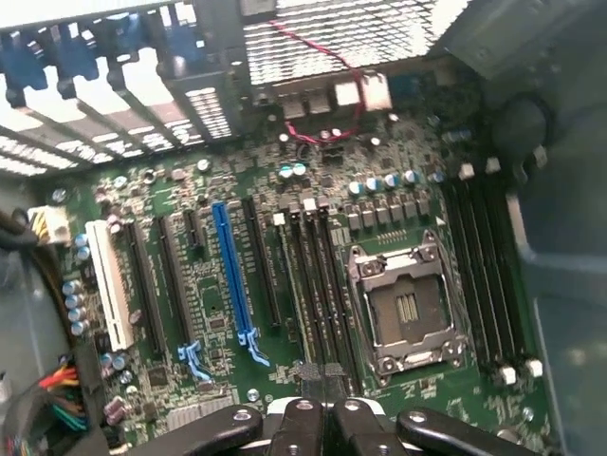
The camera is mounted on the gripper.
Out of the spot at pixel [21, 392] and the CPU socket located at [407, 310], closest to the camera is the spot at pixel [21, 392].
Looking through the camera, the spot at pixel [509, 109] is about 253 millimeters away.
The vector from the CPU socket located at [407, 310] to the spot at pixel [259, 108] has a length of 178 millimeters.
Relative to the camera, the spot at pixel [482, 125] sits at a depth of 280 millimeters.
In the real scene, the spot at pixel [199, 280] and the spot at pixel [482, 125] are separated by 238 millimeters, point to point.
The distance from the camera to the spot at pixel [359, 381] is 264 millimeters.
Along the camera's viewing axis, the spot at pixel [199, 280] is 263 millimeters out.
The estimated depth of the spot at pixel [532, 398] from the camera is 280 millimeters.
